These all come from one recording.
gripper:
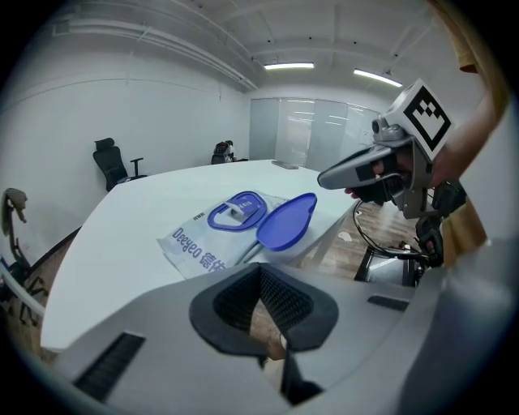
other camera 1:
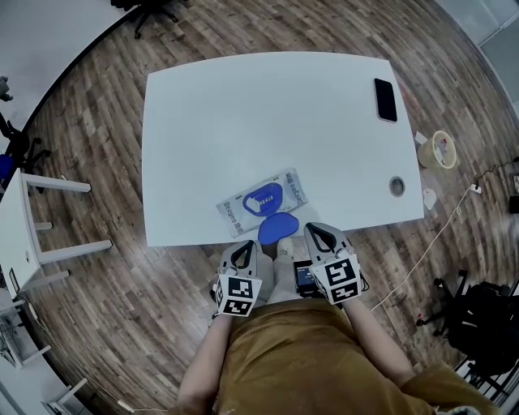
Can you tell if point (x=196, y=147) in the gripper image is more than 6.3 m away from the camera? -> nope
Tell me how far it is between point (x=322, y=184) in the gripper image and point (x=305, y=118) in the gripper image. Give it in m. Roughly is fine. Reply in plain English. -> roughly 4.4 m
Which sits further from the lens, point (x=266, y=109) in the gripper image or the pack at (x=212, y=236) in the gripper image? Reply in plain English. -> Point (x=266, y=109) in the gripper image is further.
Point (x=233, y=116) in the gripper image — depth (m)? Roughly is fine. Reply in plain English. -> That's 3.4 m.
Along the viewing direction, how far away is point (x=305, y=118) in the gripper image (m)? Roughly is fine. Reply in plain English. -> Roughly 3.3 m from the viewpoint.
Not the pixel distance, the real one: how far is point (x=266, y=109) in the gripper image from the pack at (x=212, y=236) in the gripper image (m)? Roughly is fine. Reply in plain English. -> Somewhere around 4.8 m.
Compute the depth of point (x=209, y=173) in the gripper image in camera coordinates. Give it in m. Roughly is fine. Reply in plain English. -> It's roughly 0.5 m from the lens.
